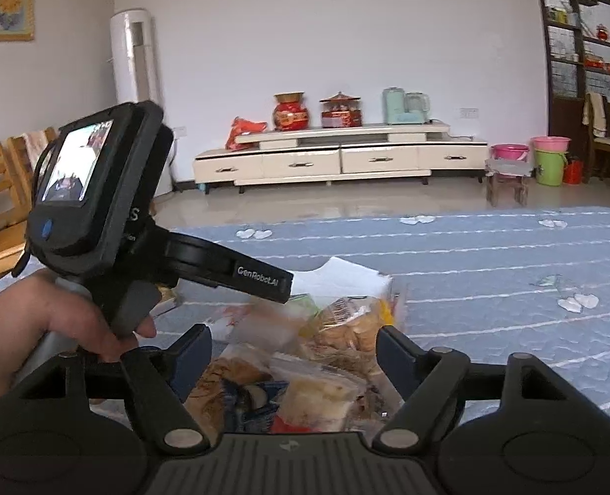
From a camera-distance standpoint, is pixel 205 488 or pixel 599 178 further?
pixel 599 178

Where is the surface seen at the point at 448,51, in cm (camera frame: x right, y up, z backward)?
(109.4, 149.6, -238.6)

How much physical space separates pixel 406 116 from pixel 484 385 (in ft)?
9.018

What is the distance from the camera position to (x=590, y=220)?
547 mm

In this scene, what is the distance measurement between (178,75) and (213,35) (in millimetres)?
443

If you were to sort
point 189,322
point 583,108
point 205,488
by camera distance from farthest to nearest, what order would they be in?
point 583,108
point 189,322
point 205,488

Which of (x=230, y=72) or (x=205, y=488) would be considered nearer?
(x=205, y=488)

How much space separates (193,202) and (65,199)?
9.089 feet

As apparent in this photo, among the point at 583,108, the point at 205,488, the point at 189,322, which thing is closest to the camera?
the point at 205,488

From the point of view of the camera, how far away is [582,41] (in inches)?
82.15

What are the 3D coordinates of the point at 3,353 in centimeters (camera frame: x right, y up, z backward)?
(-13.6, -4.7, -12.0)

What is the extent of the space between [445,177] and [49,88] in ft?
9.863

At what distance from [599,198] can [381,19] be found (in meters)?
2.065

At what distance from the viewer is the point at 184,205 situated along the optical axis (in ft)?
8.981

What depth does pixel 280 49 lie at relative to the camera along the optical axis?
2540 millimetres

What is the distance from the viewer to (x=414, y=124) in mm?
2517

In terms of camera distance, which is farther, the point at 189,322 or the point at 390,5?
the point at 390,5

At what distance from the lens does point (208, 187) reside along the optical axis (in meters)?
3.007

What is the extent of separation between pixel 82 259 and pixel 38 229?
0.121 feet

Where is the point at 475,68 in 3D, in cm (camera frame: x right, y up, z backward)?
(132.2, 139.0, -240.5)

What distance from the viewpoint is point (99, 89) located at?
8.034 ft

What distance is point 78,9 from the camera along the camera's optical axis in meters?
2.003

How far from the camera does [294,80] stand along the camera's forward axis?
2.634 meters
